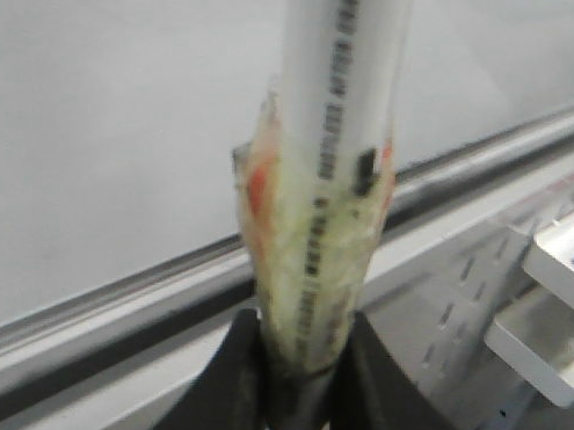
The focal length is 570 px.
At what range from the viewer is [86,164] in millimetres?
130

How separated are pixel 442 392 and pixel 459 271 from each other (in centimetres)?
18.6

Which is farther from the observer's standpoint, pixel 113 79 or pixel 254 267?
pixel 113 79

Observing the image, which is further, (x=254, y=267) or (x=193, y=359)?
(x=193, y=359)

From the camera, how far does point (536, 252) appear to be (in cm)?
41.3

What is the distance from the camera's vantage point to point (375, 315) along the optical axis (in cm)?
30.6

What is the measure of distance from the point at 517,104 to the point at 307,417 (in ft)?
0.684

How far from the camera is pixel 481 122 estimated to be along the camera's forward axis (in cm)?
25.2

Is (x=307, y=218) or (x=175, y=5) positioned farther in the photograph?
(x=175, y=5)

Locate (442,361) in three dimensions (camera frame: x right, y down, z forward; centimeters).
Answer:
(12.0, 11.2, 44.5)

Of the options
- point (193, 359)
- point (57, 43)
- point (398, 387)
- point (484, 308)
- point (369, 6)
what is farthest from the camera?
point (484, 308)

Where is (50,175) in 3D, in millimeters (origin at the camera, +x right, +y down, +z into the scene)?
(-51, -9, 126)

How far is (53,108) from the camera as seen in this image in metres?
0.117

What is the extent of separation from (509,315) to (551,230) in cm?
8.4

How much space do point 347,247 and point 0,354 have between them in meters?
0.101

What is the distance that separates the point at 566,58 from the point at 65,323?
0.250 m

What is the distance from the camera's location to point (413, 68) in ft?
0.634

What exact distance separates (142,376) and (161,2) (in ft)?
0.416

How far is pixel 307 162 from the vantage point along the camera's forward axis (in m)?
0.078

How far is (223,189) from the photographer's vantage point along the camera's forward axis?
0.541 feet

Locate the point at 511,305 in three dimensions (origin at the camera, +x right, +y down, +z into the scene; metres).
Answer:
(0.187, 0.075, 0.477)

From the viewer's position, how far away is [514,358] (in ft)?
1.508

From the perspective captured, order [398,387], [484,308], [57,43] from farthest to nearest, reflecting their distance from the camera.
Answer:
[484,308] > [57,43] > [398,387]
